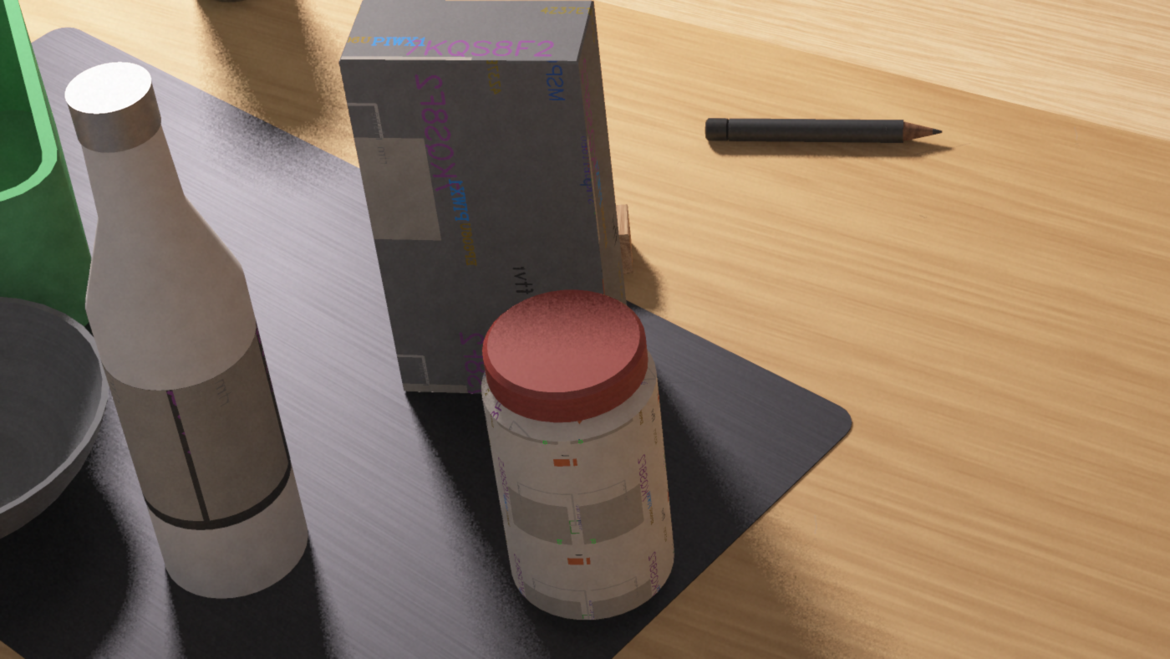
In terms of distance from the camera, does the marker at (814, 130) exceed the jar at (578, 453)? (Y/N)
Y
Who's farther from the camera here, point (222, 216) or the box at (479, 168)?
Point (222, 216)
Quick one: depth of the bottle at (182, 354)? (Unit: cm)
84.6 cm
For this image, determine the depth of point (38, 273). (Unit: cm)
103.6 cm
